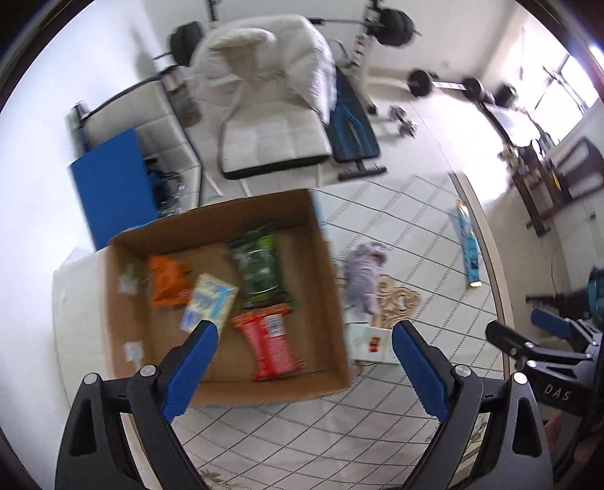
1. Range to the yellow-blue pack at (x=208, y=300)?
The yellow-blue pack at (x=208, y=300) sits about 317 millimetres away.
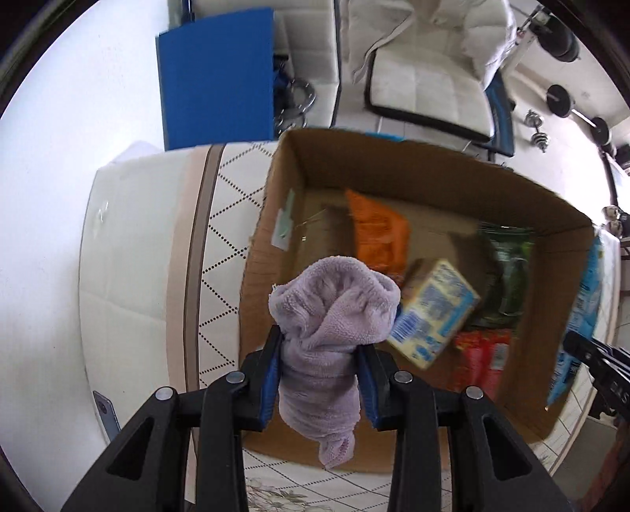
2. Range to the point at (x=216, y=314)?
The point at (x=216, y=314) sits about 269 millimetres away.
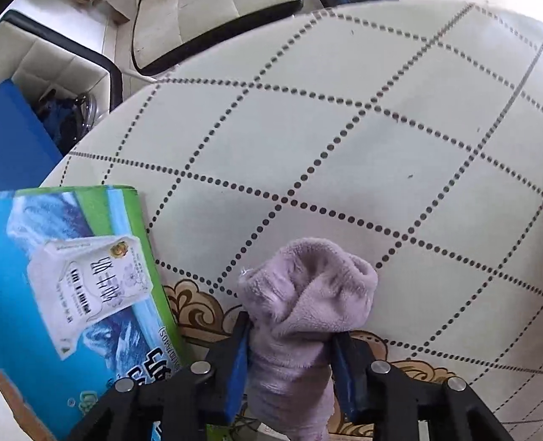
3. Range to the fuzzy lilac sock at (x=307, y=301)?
The fuzzy lilac sock at (x=307, y=301) sits about 86 millimetres away.
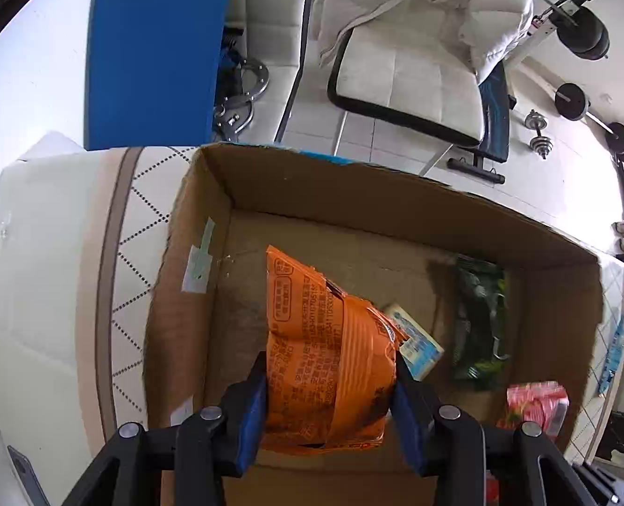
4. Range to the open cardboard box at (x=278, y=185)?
The open cardboard box at (x=278, y=185) sits about 182 millimetres away.
